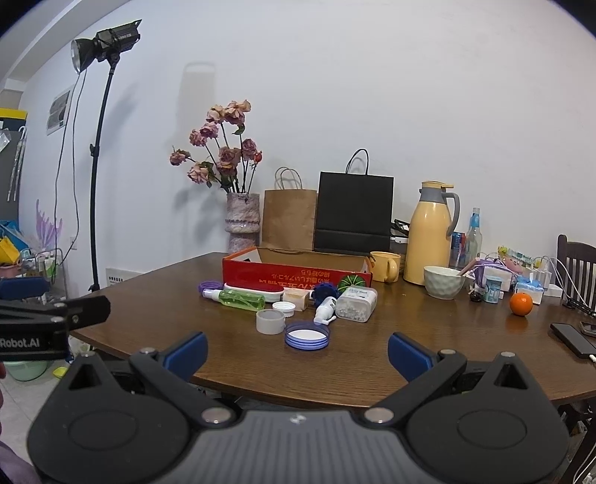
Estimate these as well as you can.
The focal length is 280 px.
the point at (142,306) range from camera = 47.2 centimeters.
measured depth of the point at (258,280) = 60.0 centimeters.
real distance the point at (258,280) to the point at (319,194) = 44.2 centimeters.
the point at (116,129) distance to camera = 115.0 centimeters.
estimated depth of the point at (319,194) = 91.1 centimeters.
